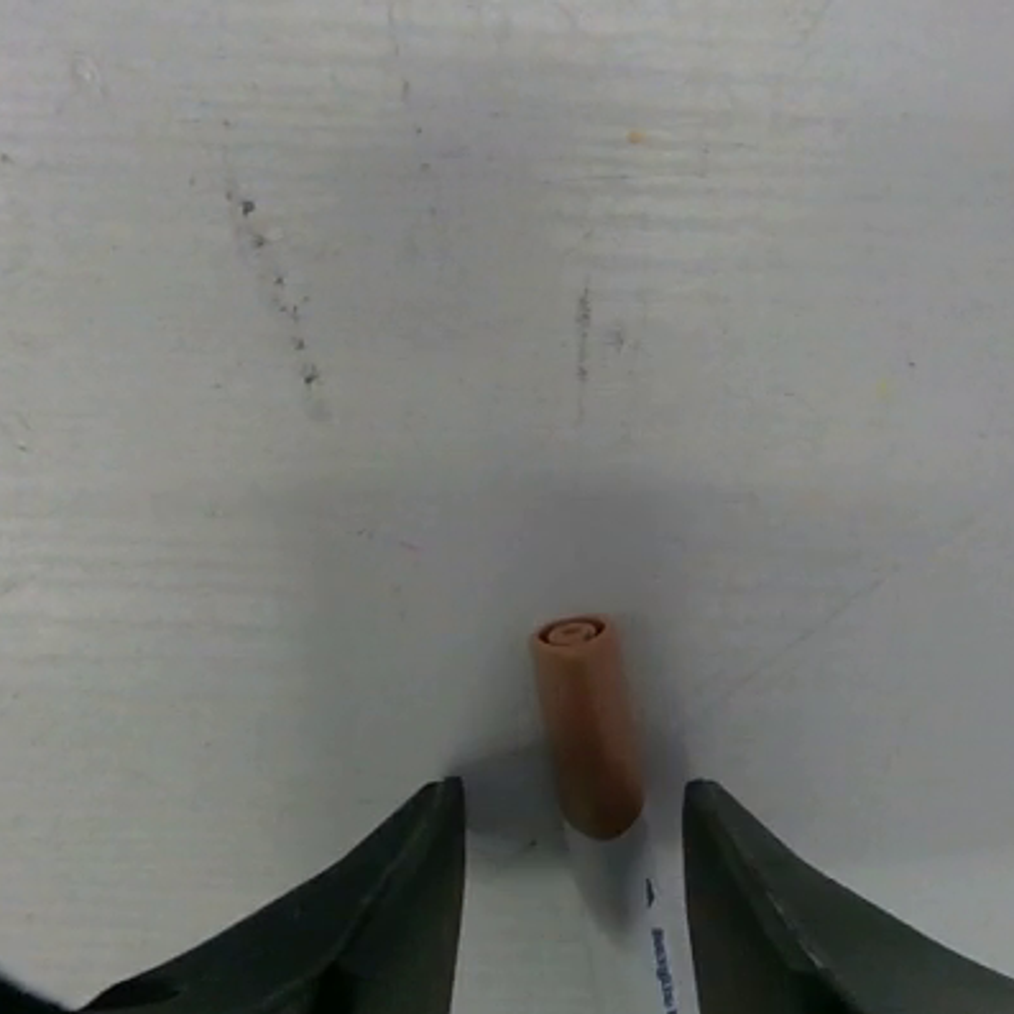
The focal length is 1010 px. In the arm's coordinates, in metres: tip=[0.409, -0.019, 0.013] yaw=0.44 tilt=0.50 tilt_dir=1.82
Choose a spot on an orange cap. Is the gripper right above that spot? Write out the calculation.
Orange cap: pixel (586, 701)
Going straight down, the gripper lands at: (570, 749)
Error right in the image ≈ 0.002 m
Error up in the image ≈ 0.009 m
Image right, in the arm's axes = (cos(yaw), sin(yaw)) = (cos(0.44), sin(0.44)) = (0.905, 0.426)
Image up, in the arm's axes = (-sin(yaw), cos(yaw)) = (-0.426, 0.905)
Move = error right · image right + error up · image up = 0.002 · (0.905, 0.426) + 0.009 · (-0.426, 0.905) = (-0.002, 0.009) m
Goal = tip + move = (0.409, -0.019) + (-0.002, 0.009) = (0.407, -0.010) m
Distance to move = √((-0.002)² + 0.009²) = 0.009 m
Lined up (within 0.02 m)? 0.009 < 0.02, so yes
